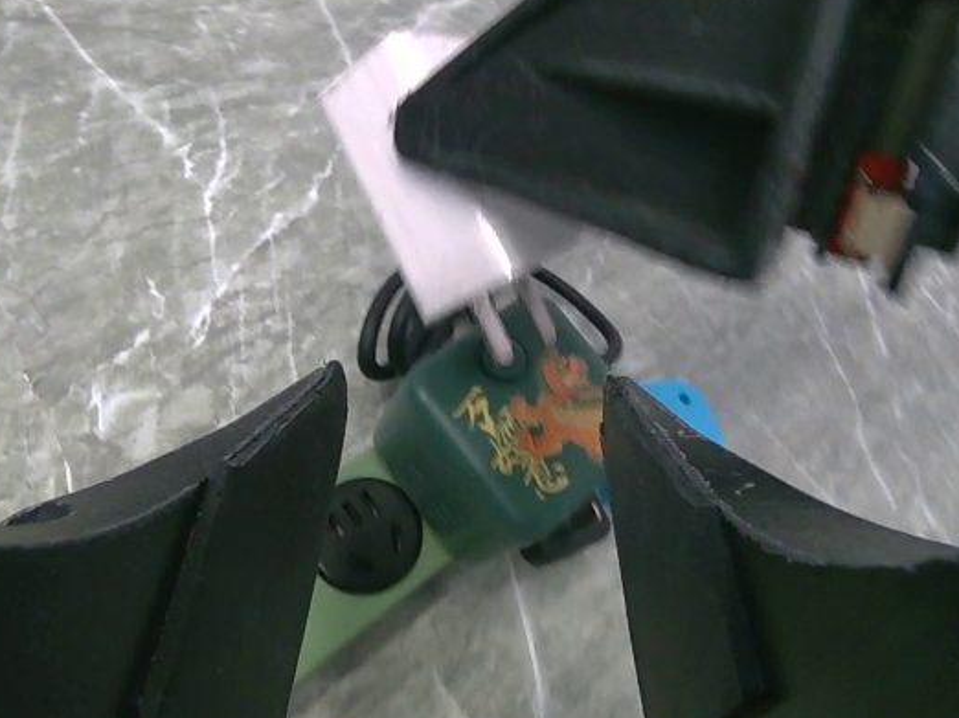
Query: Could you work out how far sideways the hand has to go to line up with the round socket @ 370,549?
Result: 0.032 metres to the left
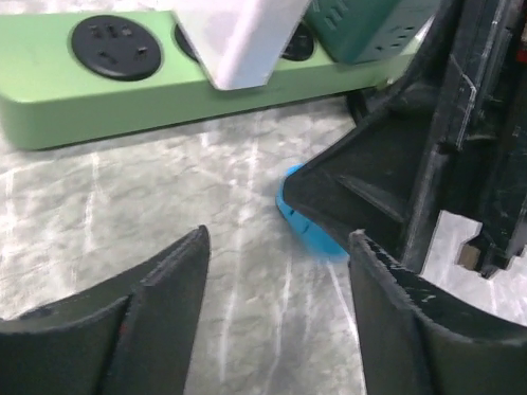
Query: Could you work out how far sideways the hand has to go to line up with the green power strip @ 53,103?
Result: 0.084 metres to the left
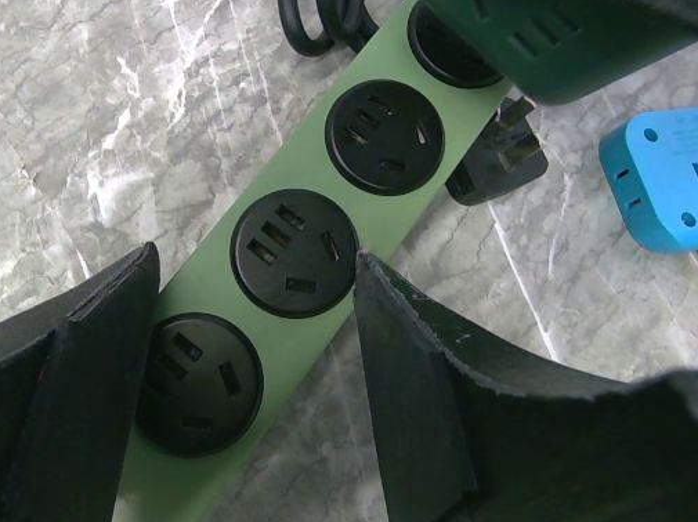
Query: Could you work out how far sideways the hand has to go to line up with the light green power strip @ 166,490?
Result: 0.021 metres to the left
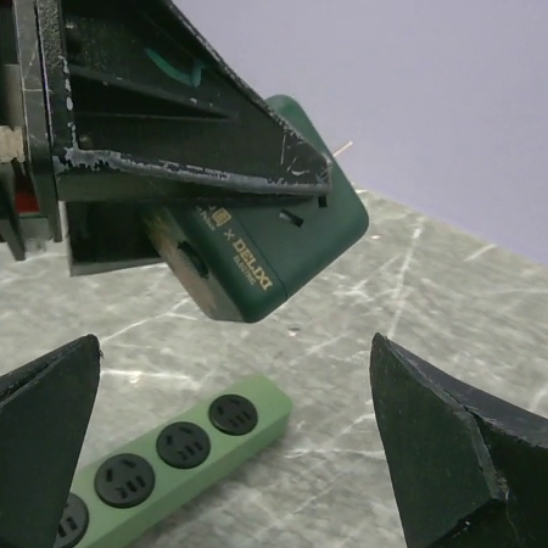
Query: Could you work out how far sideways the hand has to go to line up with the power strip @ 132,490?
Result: 0.065 metres to the left
